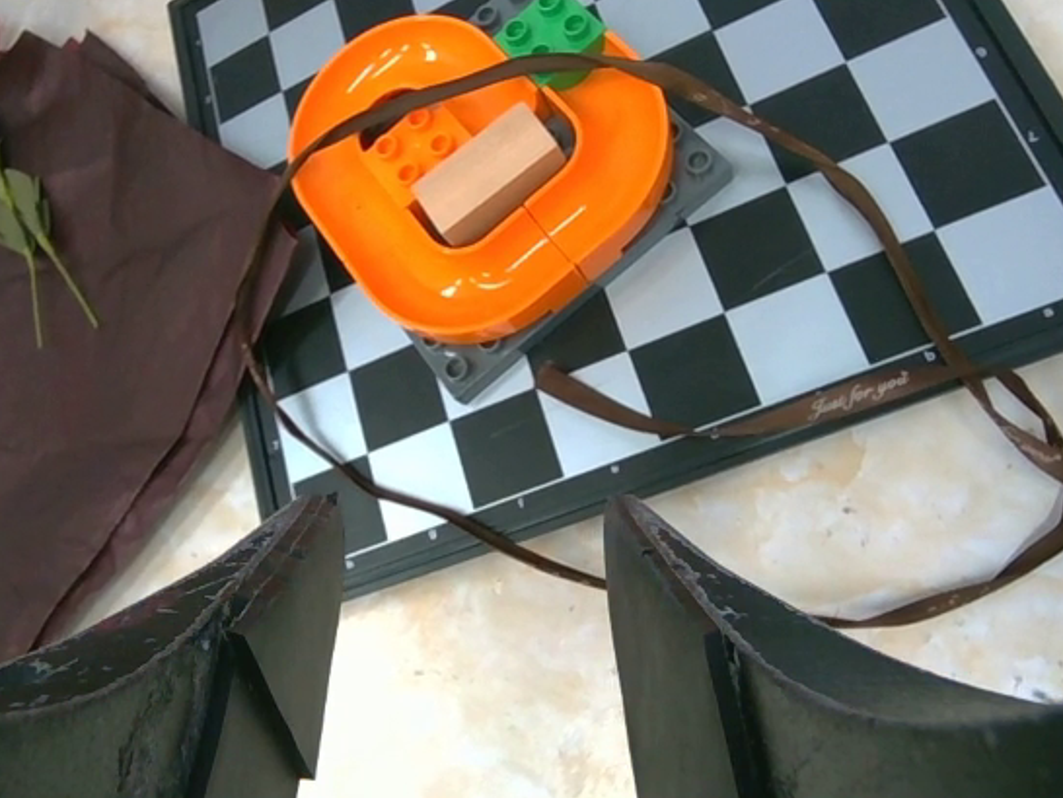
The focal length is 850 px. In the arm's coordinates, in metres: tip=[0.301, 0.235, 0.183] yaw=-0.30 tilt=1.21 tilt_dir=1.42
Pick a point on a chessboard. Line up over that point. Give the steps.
Chessboard: pixel (842, 22)
Going straight down, the gripper lands at: (629, 587)
Gap right in the image ~ 0.089 m
Gap up in the image ~ 0.194 m
Image right, in the arm's axes = (cos(yaw), sin(yaw)) = (cos(-0.30), sin(-0.30)) = (0.955, -0.296)
Image up, in the arm's axes = (-sin(yaw), cos(yaw)) = (0.296, 0.955)
Move = gap right * image right + gap up * image up = 0.089 * (0.955, -0.296) + 0.194 * (0.296, 0.955) = (0.142, 0.159) m
Target = tip + move = (0.301, 0.235) + (0.142, 0.159) = (0.443, 0.394) m
Distance to move = sqrt(0.142**2 + 0.159**2) = 0.213 m
Lined up before the move (within 0.02 m)? 0.213 >= 0.02, so no
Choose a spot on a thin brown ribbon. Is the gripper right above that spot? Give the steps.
Thin brown ribbon: pixel (892, 386)
Going straight down, the gripper lands at: (629, 587)
Gap right in the image ~ 0.088 m
Gap up in the image ~ 0.058 m
Image right, in the arm's axes = (cos(yaw), sin(yaw)) = (cos(-0.30), sin(-0.30)) = (0.955, -0.296)
Image up, in the arm's axes = (-sin(yaw), cos(yaw)) = (0.296, 0.955)
Move = gap right * image right + gap up * image up = 0.088 * (0.955, -0.296) + 0.058 * (0.296, 0.955) = (0.101, 0.029) m
Target = tip + move = (0.301, 0.235) + (0.101, 0.029) = (0.402, 0.264) m
Distance to move = sqrt(0.101**2 + 0.029**2) = 0.105 m
Lined up (within 0.02 m)? 0.105 >= 0.02, so no
